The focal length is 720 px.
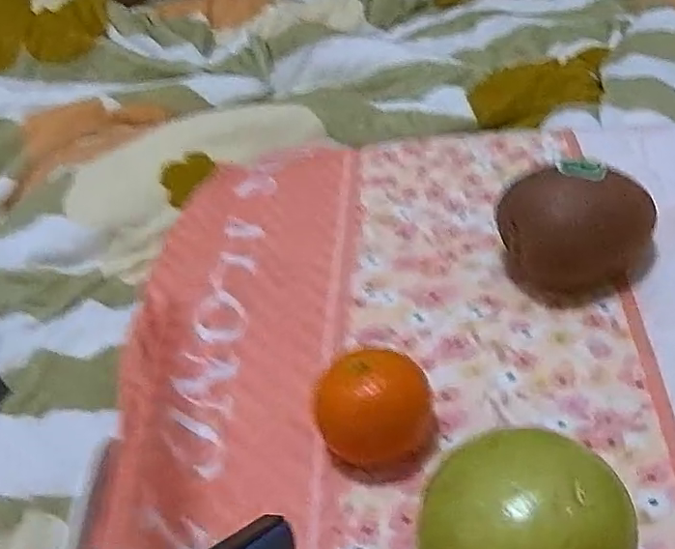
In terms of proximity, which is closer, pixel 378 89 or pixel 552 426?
pixel 552 426

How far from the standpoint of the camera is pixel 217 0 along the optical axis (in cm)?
105.6

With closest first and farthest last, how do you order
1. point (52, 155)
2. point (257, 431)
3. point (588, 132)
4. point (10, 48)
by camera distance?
point (257, 431)
point (588, 132)
point (52, 155)
point (10, 48)

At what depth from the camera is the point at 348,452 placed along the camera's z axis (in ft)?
0.689

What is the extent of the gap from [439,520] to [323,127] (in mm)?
634

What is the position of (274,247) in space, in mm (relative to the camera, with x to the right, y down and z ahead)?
(-27, -12, 311)

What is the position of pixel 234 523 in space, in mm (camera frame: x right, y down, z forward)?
(-34, 75, 213)

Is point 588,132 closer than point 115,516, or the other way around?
point 115,516

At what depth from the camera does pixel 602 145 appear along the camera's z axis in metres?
0.341

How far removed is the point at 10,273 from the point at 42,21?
460 mm

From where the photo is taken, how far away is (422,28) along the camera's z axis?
998 millimetres

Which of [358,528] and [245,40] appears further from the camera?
[245,40]

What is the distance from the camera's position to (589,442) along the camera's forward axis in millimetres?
209

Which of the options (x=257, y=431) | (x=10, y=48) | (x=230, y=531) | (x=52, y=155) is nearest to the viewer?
(x=230, y=531)

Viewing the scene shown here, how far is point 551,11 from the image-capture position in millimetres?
975

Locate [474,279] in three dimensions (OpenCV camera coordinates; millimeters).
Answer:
(53, 2, 279)

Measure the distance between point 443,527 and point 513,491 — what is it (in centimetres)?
1.8

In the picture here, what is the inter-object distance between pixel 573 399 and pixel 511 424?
0.075 feet

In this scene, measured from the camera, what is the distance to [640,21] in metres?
0.809

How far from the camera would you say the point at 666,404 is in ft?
0.699

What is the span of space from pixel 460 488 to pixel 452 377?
0.087m

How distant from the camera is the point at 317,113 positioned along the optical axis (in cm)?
75.7

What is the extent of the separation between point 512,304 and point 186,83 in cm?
74.4
